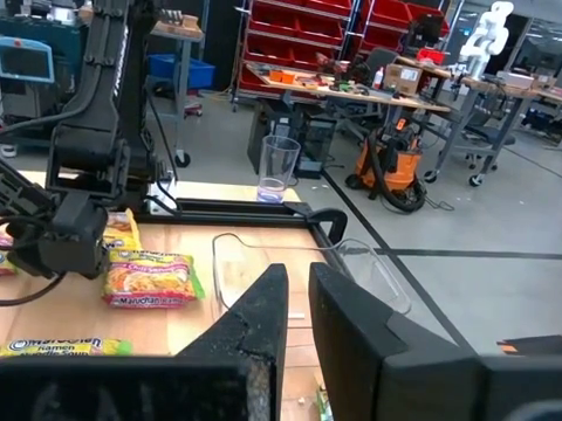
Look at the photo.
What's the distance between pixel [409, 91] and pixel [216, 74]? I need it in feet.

7.3 feet

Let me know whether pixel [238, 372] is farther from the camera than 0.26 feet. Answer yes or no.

no

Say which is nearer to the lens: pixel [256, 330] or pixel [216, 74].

pixel [256, 330]

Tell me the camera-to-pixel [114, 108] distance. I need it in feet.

1.4 feet

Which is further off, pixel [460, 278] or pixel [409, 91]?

pixel [409, 91]

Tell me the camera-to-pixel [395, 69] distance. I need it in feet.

11.6 feet

